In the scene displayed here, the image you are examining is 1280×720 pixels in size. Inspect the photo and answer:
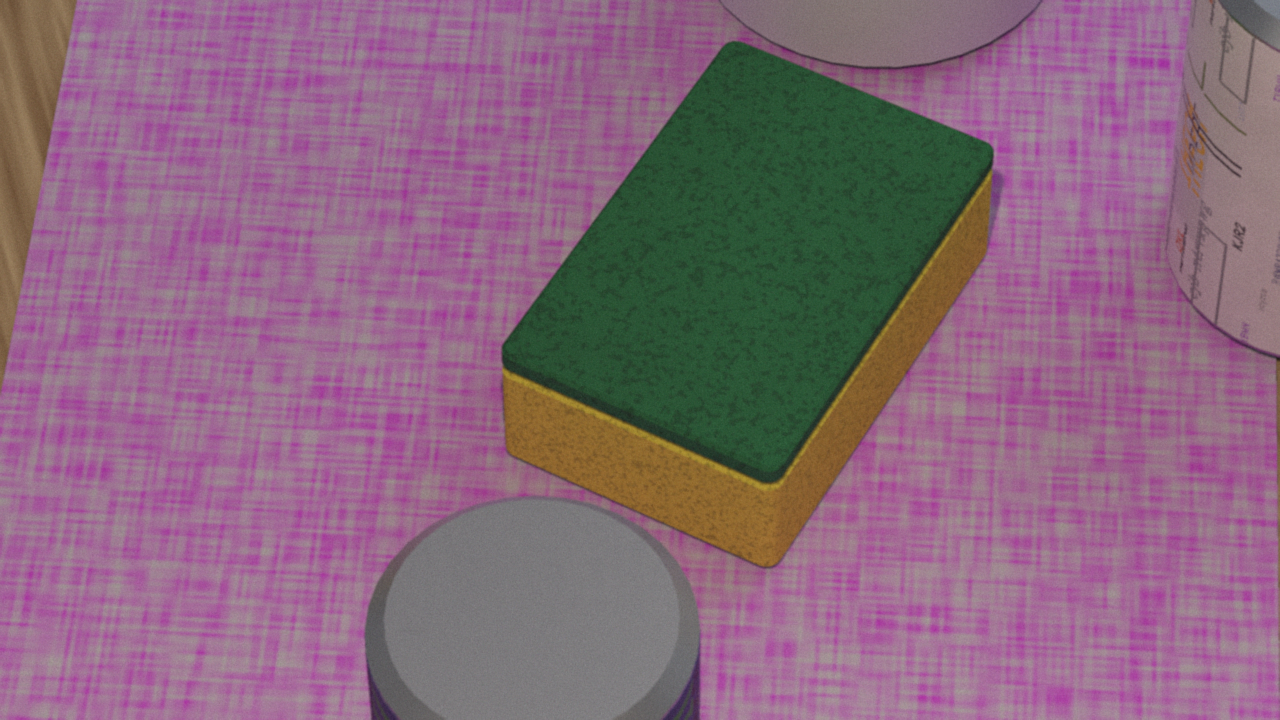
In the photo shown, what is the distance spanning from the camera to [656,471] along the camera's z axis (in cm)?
112.1

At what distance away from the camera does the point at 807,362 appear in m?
1.117

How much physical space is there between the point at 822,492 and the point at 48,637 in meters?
0.179

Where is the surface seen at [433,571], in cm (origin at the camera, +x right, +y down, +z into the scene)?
(-4.1, 4.2, 97.8)

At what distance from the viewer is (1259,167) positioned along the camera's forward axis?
1116mm

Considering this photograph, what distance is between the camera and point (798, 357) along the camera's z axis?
44.01 inches

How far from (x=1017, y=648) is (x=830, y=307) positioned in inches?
3.47

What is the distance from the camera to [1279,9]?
1086 millimetres

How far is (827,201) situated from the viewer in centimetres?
114.7

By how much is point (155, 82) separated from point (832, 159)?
0.179 meters

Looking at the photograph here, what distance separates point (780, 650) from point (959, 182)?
120 mm

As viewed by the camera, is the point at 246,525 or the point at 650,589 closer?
the point at 650,589

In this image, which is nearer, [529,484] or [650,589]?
[650,589]

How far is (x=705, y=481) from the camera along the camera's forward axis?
1.114 meters

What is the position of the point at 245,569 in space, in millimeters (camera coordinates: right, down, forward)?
(-90, 48, 1130)

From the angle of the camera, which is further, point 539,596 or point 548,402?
point 548,402

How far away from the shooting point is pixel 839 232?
3.742ft

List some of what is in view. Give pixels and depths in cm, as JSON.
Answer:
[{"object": "sponge", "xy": [747, 301], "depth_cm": 112.8}]
